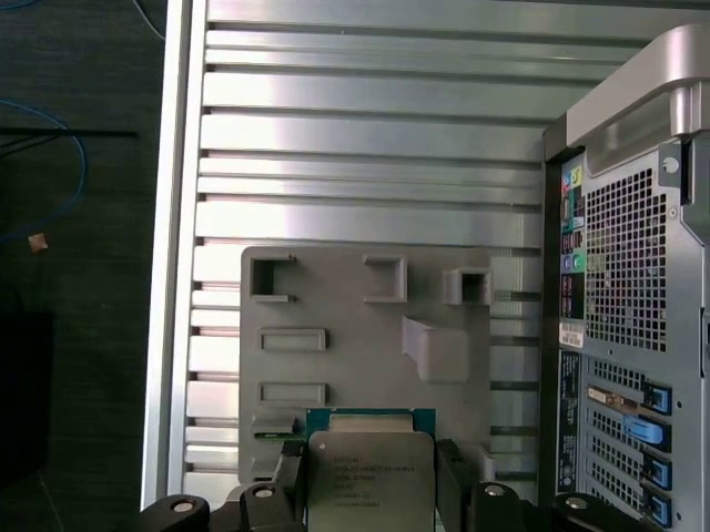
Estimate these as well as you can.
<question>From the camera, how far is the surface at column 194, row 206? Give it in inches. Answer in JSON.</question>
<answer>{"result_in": 15.4}</answer>
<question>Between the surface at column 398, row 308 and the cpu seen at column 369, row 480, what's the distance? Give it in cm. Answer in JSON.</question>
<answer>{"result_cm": 24.6}</answer>
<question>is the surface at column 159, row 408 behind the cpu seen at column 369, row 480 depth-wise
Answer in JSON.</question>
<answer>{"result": true}</answer>
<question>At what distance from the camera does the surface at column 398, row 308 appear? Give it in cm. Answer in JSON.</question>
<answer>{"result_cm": 38.3}</answer>
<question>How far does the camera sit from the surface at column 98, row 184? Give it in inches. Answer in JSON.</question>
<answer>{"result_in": 48.4}</answer>
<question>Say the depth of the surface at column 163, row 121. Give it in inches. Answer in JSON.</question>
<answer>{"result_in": 15.6}</answer>
